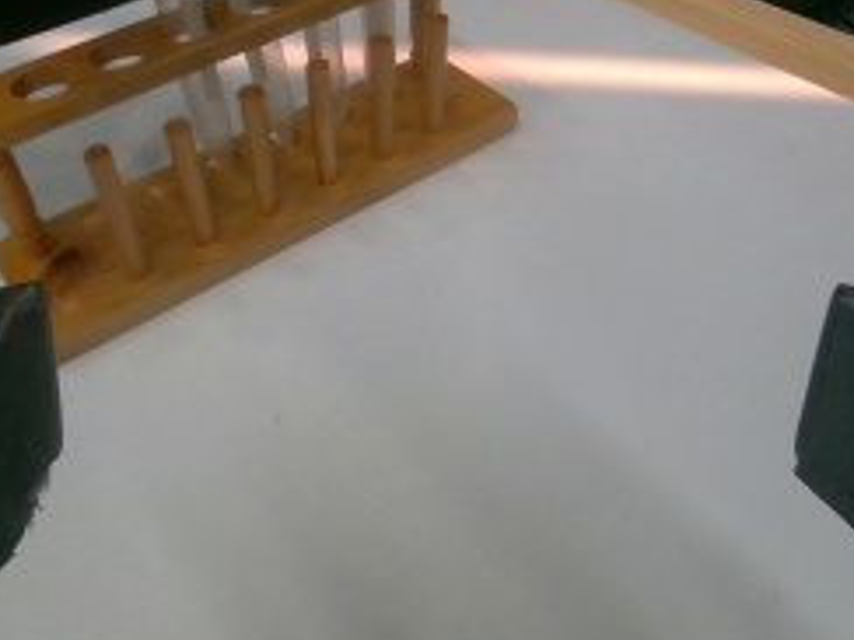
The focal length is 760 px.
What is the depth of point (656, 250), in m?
0.31
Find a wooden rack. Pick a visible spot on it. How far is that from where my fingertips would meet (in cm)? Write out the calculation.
Where the fingertips would meet: pixel (408, 312), depth ≈ 11.2 cm
Wooden rack: pixel (173, 229), depth ≈ 32.0 cm
Ahead = object depth - fingertip depth = 32.0 - 11.2 = 20.8 cm
Right of the fingertips ≈ -8.2 cm
Down from the fingertips ≈ -2.3 cm
Straight-line distance = √(ahead² + right² + down²) = √(20.8² + (-8.2)² + (-2.3)²) = 22.5 cm
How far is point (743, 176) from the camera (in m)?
0.34
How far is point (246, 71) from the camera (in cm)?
42.9
